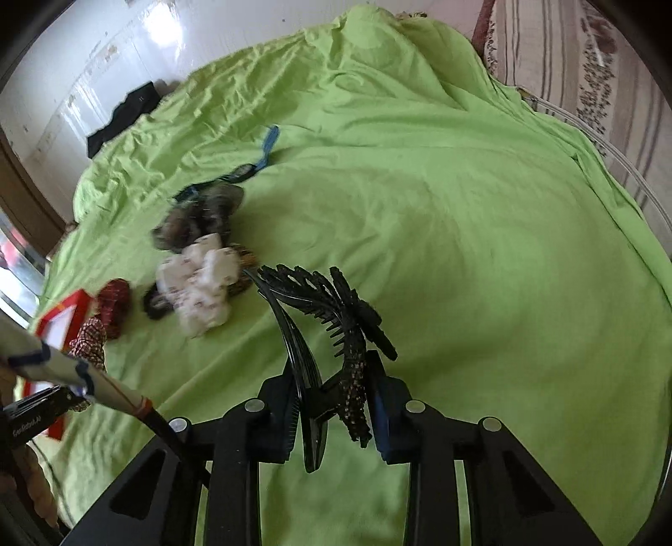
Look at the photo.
**the surface at (x=363, y=477) or the surface at (x=243, y=101) nearer to camera
Return JSON.**
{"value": "surface at (x=363, y=477)"}

**Is it the case that the surface at (x=468, y=213) lies farther from the camera than the surface at (x=348, y=372)? Return JSON.**
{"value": true}

**How far away from the viewer does the surface at (x=168, y=345) sit in centimetres? Return JSON.**
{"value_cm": 19.9}

**Please tell me the depth of the surface at (x=511, y=250) as seen from the camera. Answer in centimetres. Return JSON.**
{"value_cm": 14.4}

